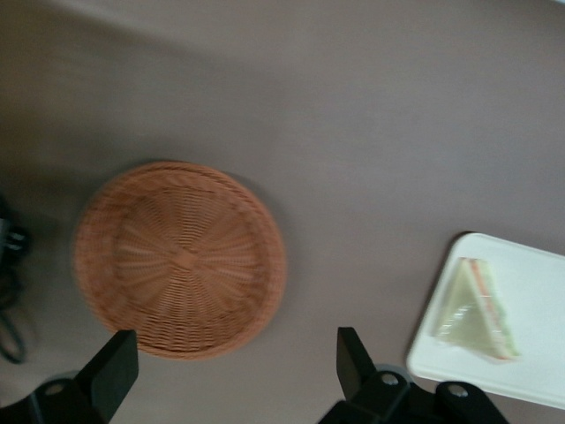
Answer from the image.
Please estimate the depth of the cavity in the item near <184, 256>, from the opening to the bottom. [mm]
around 48 millimetres
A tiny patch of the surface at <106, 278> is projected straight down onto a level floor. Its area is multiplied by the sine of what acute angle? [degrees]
around 30 deg
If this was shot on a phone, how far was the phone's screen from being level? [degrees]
around 12 deg
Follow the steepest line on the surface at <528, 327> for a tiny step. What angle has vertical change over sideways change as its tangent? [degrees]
around 0 deg
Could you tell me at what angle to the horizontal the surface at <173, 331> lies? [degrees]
around 44 deg
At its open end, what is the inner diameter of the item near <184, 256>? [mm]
around 275 millimetres
